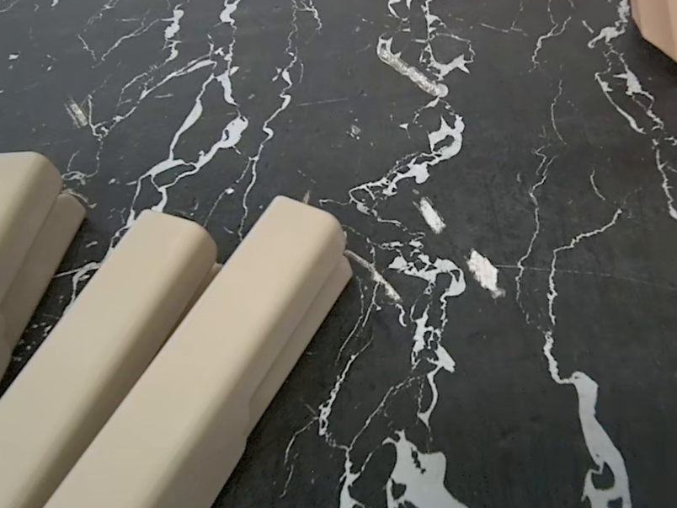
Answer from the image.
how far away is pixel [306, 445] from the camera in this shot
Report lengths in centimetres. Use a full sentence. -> Along the camera's viewing axis, pixel [306, 445] is 18.8 centimetres out.
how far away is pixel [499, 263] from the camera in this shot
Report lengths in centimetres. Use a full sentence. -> Along the camera's viewing axis, pixel [499, 263] is 20.3 centimetres out.
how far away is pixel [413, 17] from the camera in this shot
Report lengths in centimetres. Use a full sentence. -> Along the camera's viewing axis, pixel [413, 17] is 31.5 centimetres out.
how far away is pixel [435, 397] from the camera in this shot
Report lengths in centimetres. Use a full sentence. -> Along the camera's viewing axis, pixel [435, 397] is 18.2 centimetres out.
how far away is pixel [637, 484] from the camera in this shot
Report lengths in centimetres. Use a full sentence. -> Along the camera's viewing axis, pixel [637, 484] is 14.7 centimetres out.
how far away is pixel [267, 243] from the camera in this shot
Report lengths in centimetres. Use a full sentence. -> Along the camera's viewing axis, pixel [267, 243] is 19.2 centimetres out.
